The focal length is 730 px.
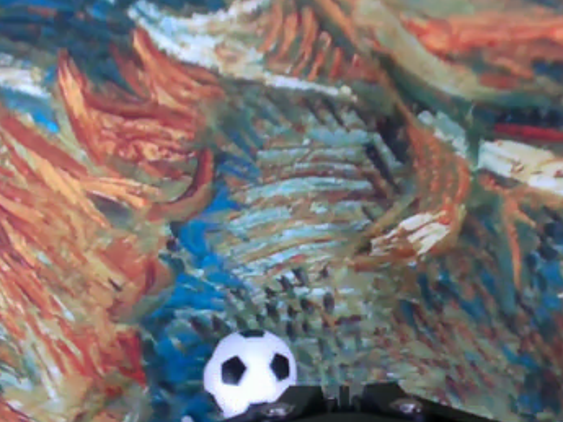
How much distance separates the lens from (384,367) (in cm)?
30.8

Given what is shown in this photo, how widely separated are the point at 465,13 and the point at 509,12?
1.8 cm

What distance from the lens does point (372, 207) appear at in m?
0.297

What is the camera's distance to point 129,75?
0.291m

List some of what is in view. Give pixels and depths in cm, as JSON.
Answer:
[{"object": "ball", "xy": [248, 370], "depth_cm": 29.0}]

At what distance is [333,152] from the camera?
29.4 centimetres

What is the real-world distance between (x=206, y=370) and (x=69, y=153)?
101 mm

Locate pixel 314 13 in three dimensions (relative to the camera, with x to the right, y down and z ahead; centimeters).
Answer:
(1.3, -7.7, 28.7)

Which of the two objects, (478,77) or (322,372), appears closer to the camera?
(478,77)

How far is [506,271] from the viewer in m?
0.300

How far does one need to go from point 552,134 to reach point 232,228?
5.34 inches

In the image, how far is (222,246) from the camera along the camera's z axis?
303mm

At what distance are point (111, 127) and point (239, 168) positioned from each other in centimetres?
5.2

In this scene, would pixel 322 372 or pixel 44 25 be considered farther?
pixel 322 372

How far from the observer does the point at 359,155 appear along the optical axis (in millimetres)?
292

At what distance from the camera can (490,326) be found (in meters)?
0.304

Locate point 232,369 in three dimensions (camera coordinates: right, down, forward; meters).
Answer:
(-0.019, 0.062, 0.293)
